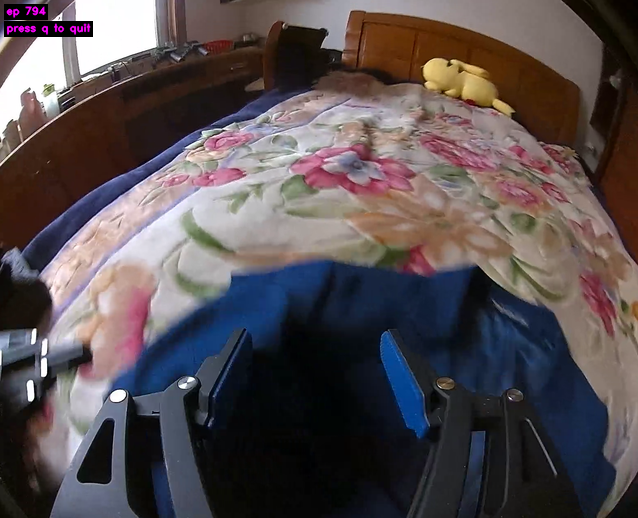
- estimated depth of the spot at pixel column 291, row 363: 6.2 in.
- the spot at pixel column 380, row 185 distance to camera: 13.6 in.
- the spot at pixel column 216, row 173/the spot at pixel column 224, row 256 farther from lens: The spot at pixel column 216, row 173.
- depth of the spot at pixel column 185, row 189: 13.5 in.
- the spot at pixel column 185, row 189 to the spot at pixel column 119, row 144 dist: 31.1 in.
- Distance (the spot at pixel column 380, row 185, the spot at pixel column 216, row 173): 10.1 in.
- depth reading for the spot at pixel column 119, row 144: 27.8 in.
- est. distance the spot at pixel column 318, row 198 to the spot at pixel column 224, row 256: 5.4 in.
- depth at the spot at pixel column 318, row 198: 12.2 in.
